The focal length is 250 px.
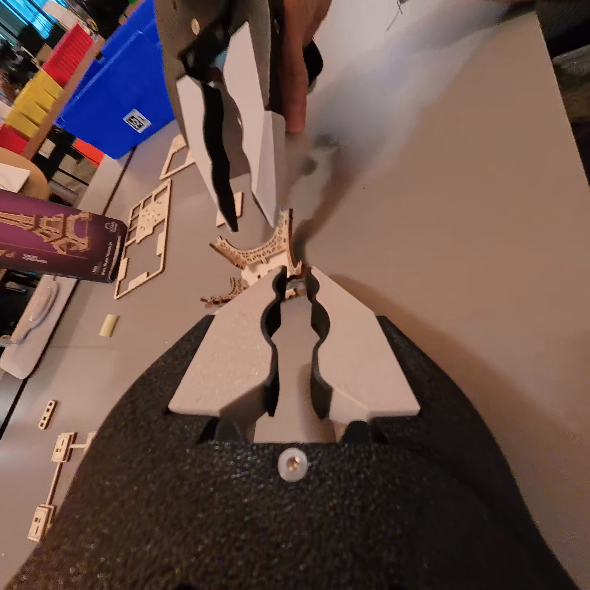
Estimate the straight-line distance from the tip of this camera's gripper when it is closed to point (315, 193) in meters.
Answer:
0.090

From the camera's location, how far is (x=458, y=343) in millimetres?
122

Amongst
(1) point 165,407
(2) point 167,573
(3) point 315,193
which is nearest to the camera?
(2) point 167,573

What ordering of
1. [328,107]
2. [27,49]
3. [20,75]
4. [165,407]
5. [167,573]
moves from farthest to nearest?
[27,49] > [20,75] > [328,107] > [165,407] > [167,573]

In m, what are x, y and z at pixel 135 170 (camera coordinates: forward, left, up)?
(0.453, 0.293, 0.228)

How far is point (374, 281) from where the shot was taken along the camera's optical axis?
0.154 m

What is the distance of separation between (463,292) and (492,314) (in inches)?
0.63

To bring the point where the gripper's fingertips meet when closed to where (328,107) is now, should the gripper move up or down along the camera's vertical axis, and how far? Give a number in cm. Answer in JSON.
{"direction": "up", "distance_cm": 16.7}

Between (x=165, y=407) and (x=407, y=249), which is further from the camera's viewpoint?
(x=407, y=249)

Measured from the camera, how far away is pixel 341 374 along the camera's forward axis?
0.241 feet

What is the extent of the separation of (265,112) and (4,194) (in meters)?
0.366

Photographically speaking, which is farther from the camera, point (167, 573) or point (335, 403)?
point (335, 403)

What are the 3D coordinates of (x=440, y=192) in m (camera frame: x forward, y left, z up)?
(0.154, -0.091, 0.064)

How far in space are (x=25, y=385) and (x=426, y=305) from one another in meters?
0.537

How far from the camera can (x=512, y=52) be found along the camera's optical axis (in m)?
0.163

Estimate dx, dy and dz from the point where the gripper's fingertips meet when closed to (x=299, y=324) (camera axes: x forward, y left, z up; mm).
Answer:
(17, -3, -35)

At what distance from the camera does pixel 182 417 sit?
6.3cm

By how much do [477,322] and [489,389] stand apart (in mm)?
31

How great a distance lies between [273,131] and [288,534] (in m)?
0.168

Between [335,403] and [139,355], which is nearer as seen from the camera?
[335,403]

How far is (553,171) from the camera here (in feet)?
0.419

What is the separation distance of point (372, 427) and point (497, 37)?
0.885ft

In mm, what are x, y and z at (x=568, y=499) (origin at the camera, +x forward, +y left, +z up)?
(89, -98, -73)

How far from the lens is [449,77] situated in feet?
0.595

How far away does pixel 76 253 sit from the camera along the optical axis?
0.316 metres

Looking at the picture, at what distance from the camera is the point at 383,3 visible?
25.5 cm

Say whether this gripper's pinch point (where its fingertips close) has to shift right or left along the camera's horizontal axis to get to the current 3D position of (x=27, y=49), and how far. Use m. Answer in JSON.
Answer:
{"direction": "left", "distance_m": 3.368}
